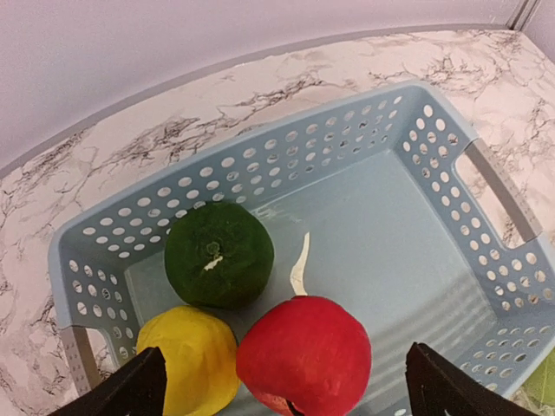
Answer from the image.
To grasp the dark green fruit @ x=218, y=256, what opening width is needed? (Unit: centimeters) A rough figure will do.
7 centimeters.
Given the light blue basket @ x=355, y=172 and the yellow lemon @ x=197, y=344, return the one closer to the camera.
The yellow lemon.
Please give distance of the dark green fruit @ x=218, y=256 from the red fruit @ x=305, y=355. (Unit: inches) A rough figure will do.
3 inches.
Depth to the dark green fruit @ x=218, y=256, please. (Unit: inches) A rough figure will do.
7 inches.
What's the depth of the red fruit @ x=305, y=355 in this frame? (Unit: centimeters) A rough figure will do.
13 centimeters.
